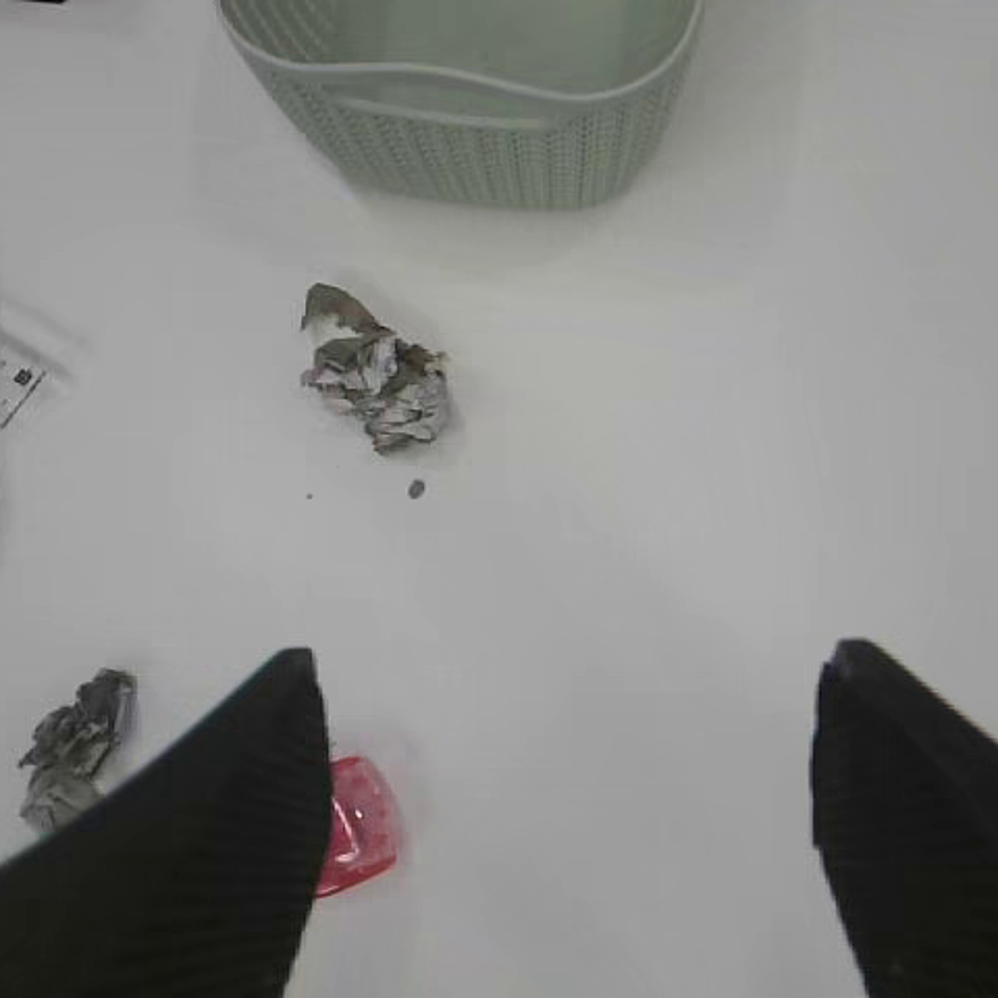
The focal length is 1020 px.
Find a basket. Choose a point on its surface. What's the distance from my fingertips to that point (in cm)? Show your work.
Where the fingertips would meet: pixel (566, 673), depth: about 12.1 cm
Basket: pixel (477, 102), depth: about 30.1 cm
Forward = object depth - fingertip depth = 30.1 - 12.1 = 18.0 cm
Right of the fingertips: about -2.8 cm
Down from the fingertips: about -13.0 cm
Total distance = sqrt(forward^2 + right^2 + down^2) = sqrt(18.0^2 + (-2.8)^2 + (-13.0)^2) = 22.4 cm
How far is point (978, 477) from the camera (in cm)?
35.6
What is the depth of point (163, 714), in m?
0.341
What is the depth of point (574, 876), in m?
0.325
